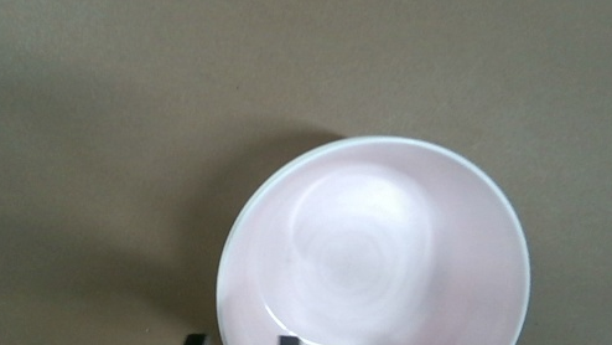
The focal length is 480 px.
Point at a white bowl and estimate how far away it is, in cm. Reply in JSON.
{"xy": [377, 251], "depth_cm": 20.9}
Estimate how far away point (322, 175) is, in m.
0.20
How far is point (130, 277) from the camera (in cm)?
21.6
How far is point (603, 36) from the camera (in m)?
0.22
